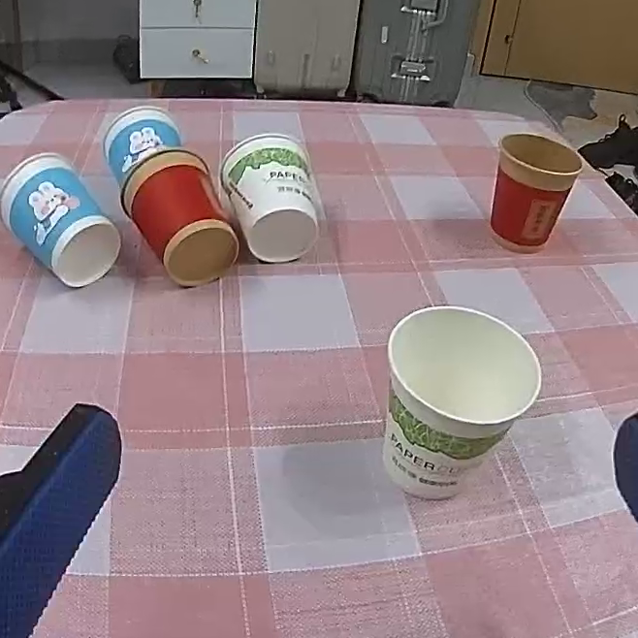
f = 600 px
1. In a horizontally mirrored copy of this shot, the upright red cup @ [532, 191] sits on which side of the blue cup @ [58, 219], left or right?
Left.
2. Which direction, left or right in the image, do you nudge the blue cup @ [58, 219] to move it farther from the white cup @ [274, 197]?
Left.
